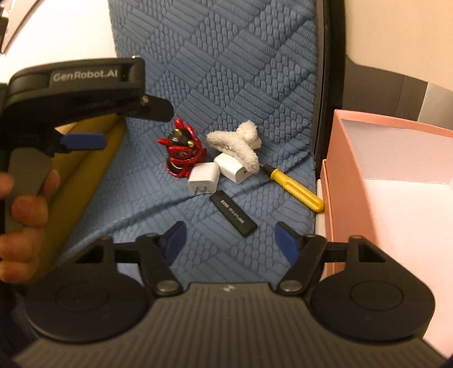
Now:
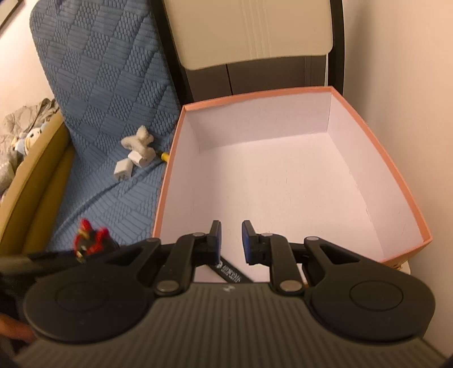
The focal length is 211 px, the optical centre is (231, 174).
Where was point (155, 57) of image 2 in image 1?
[305, 26]
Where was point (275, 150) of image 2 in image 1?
[414, 198]
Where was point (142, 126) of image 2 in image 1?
[249, 122]
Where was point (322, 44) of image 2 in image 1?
out of view
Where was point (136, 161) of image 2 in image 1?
[230, 171]
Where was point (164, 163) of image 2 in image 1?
[273, 184]
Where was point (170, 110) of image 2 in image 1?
[300, 109]
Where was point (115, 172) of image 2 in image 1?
[192, 179]
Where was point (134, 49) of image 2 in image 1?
[274, 6]
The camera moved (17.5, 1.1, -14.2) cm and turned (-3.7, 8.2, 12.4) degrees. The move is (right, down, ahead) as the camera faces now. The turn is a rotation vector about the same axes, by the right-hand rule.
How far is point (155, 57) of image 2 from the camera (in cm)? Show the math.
Match in image 1: (305, 26)
Lens distortion: too large to triangulate
Depth by eye ≈ 35.6 cm
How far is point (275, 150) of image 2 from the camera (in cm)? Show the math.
Match in image 1: (414, 198)
Lens distortion: too large to triangulate
Depth by eye ≈ 43.5 cm
